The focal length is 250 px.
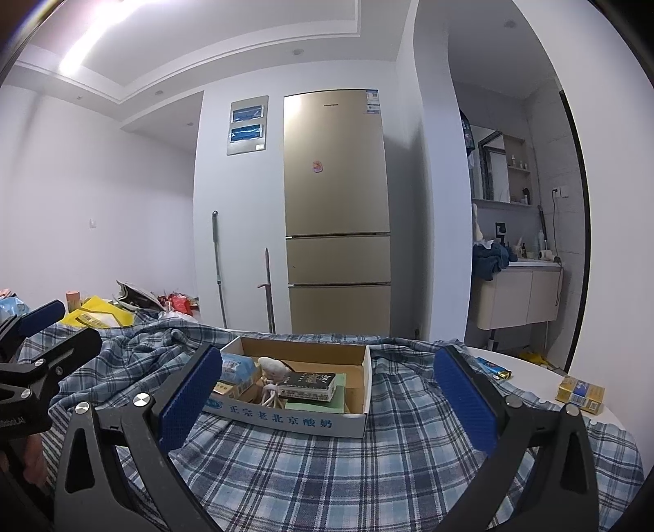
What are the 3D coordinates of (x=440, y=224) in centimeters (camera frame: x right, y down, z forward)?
(61.7, -26.7, 124.2)

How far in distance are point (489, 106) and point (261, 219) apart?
2.150 meters

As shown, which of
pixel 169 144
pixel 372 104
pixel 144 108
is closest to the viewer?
pixel 372 104

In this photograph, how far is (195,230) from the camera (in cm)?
184.9

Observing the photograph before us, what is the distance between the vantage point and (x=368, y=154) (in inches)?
45.90

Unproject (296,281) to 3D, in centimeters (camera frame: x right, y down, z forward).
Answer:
(-15.3, 4.2, 129.5)

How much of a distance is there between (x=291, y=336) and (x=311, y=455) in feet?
1.162

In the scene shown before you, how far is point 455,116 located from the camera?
1.130 m

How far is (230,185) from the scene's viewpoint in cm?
176.7

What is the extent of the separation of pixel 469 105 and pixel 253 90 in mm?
1793

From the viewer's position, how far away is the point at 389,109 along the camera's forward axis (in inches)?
61.83

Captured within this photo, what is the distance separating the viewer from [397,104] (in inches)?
61.36

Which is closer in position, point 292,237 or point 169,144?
point 292,237

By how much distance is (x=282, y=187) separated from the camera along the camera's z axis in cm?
172.8

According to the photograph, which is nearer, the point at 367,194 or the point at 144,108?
the point at 367,194

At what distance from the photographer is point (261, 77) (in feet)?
5.272

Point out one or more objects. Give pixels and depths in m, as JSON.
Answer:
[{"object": "cardboard box", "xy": [294, 419], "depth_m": 0.246}]

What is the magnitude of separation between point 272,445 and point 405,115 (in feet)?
6.533
